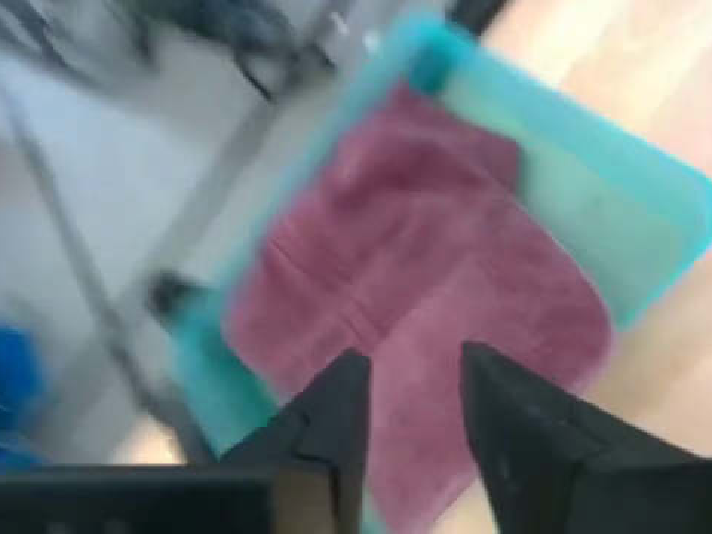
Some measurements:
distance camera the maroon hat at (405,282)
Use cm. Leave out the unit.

24.5

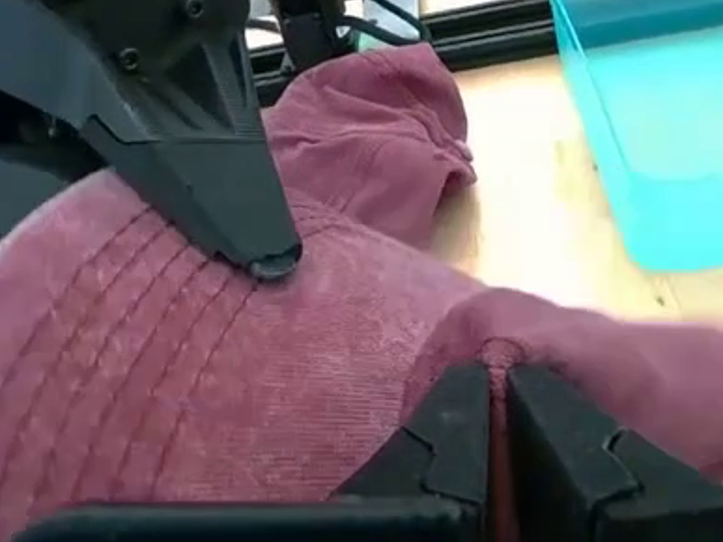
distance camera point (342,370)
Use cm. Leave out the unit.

12.9

